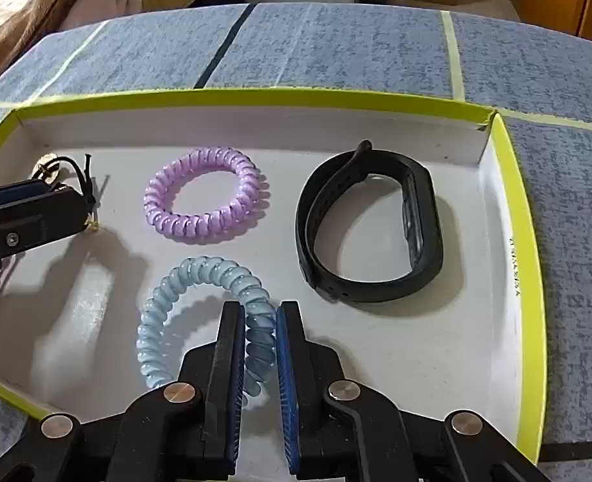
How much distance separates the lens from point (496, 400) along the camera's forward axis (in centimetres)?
11.2

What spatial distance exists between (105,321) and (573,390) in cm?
18.4

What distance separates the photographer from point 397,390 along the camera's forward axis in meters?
0.123

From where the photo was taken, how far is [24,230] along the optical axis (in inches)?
4.74

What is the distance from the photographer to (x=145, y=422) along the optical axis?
0.215ft

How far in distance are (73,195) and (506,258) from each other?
0.552ft

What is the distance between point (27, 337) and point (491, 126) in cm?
22.3

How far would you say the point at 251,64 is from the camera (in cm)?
23.3

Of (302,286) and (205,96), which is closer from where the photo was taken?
(302,286)

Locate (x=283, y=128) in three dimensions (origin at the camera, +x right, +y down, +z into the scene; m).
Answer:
(-0.005, -0.051, 0.177)

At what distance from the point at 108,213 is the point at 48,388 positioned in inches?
3.47

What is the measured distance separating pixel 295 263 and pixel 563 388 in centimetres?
11.6

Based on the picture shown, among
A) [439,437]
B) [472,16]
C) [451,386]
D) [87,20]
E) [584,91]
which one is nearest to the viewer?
[439,437]

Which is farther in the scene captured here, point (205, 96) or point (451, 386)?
point (205, 96)

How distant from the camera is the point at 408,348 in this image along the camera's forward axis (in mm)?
131

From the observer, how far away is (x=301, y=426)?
0.071m

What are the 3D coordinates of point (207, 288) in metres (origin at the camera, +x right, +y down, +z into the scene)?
(-0.034, 0.018, 0.150)

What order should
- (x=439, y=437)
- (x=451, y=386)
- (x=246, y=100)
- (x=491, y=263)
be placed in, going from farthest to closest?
(x=246, y=100) → (x=491, y=263) → (x=451, y=386) → (x=439, y=437)

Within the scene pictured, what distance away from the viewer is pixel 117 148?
202 mm

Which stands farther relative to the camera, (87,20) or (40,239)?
(87,20)

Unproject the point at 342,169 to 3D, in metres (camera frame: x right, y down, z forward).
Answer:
(0.019, -0.028, 0.155)

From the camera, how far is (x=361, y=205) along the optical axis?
164 millimetres

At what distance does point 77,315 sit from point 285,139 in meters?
0.122
